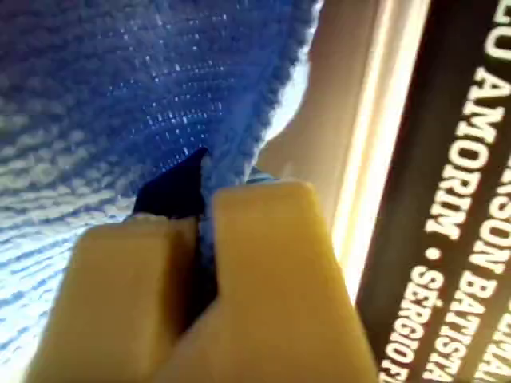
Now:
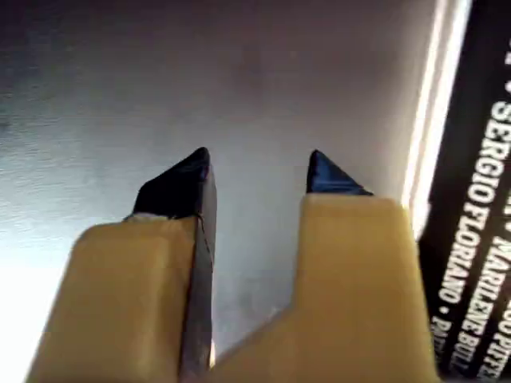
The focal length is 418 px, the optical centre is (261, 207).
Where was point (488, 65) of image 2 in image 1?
[409, 229]
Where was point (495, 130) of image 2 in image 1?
[415, 293]
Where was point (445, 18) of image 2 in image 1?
[357, 195]
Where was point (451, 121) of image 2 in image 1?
[371, 275]
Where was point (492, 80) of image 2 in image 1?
[413, 244]
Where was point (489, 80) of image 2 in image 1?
[409, 244]
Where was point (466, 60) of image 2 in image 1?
[387, 219]
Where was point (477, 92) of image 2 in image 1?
[398, 253]
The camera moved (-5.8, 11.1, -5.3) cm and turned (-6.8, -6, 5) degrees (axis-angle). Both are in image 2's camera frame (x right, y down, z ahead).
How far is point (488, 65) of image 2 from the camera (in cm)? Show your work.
In image 1: (409, 229)
Lens distortion: small
Corrected for the turn = (409, 229) rotated by (6.8, 6, -5) degrees = (460, 164)
Disparity in y = 164 - 65 = 99 px
Pixels from centre = 164 - 207 = -43 px
Depth = (focal length * move down - pixels from centre * move ahead) / disparity = (418 * 11.1 - (-43) * (-5.3)) / 99 = (4639.8 - 227.9) / 99 = 4411.9 / 99 = 44.6 cm
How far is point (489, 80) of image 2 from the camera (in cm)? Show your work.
In image 1: (409, 244)
Lens distortion: small
Corrected for the turn = (409, 244) rotated by (6.8, 6, -5) degrees = (461, 179)
Disparity in y = 179 - 80 = 99 px
Pixels from centre = 179 - 207 = -28 px
Depth = (focal length * move down - pixels from centre * move ahead) / disparity = (418 * 11.1 - (-28) * (-5.3)) / 99 = (4639.8 - 148.4) / 99 = 4491.4 / 99 = 45.4 cm
